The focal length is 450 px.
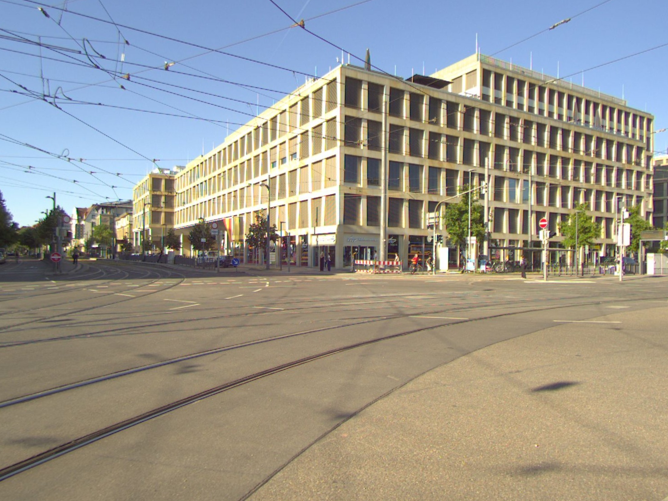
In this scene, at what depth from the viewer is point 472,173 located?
54.3m

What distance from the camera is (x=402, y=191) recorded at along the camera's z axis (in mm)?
48225

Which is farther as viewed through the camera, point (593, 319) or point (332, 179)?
point (332, 179)

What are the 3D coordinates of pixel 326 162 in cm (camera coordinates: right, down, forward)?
(-81, -863, 4565)

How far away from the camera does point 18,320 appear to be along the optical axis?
328 inches

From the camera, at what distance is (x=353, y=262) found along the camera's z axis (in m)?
37.3

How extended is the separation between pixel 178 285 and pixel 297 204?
3439 cm

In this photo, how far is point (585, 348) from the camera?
24.4 feet

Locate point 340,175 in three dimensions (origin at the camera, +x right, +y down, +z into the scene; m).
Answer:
(0.57, -7.06, 43.98)

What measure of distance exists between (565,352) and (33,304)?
38.1ft

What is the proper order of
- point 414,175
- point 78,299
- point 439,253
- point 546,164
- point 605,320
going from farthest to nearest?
point 546,164
point 414,175
point 439,253
point 78,299
point 605,320

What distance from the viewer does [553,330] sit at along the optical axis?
29.8ft

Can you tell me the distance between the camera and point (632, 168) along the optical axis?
7373 centimetres

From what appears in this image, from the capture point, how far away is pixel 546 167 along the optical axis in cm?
6219

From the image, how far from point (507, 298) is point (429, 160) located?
37.1m

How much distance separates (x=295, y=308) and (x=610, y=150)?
74.3 meters

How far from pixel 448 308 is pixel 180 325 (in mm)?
6951

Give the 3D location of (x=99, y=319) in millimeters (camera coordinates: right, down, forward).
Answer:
(-4722, 1324, 8623)

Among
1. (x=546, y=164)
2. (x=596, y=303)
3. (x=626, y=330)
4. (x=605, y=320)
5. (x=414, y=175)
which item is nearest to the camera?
(x=626, y=330)

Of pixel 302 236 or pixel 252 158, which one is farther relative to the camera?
pixel 252 158

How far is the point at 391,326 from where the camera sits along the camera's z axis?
28.9 feet

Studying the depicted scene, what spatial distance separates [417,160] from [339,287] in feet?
115
